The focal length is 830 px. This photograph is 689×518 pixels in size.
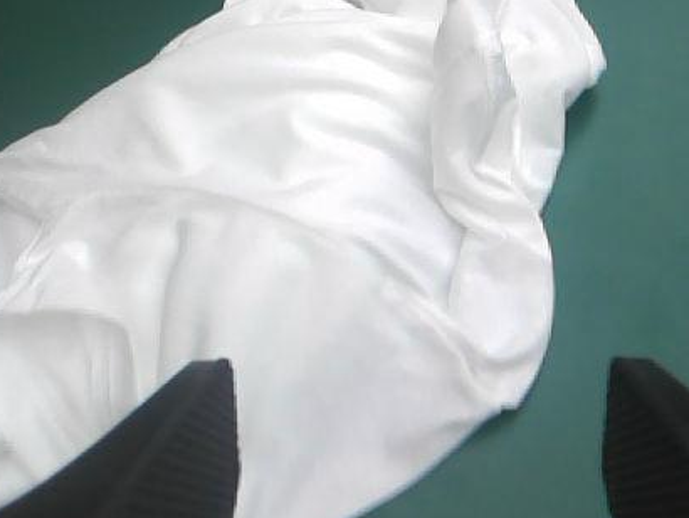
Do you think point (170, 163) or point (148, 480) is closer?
point (148, 480)

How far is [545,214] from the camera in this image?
38.8 cm

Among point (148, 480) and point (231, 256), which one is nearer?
point (148, 480)

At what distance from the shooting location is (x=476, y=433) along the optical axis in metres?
0.34

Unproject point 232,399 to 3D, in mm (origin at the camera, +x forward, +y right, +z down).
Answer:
(122, -16, 20)

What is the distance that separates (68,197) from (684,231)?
283 mm

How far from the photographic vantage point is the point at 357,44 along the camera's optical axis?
0.40 meters

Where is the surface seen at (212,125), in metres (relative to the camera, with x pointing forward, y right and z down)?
(0.385, -0.061, -0.062)

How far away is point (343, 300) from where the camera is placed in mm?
336

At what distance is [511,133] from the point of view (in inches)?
14.75

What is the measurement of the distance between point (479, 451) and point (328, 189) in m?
0.13

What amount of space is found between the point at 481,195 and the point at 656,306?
9.0 centimetres

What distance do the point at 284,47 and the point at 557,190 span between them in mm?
148

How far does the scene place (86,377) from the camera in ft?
1.17

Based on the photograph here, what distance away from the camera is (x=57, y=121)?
17.72 inches

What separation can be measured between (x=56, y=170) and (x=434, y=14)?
0.20 m

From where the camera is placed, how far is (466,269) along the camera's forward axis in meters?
0.36

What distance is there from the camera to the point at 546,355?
1.155 ft

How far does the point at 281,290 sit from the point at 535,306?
107mm

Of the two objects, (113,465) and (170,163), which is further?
(170,163)

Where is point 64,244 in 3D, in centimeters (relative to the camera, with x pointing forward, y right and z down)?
(37.6, -12.2, -0.7)
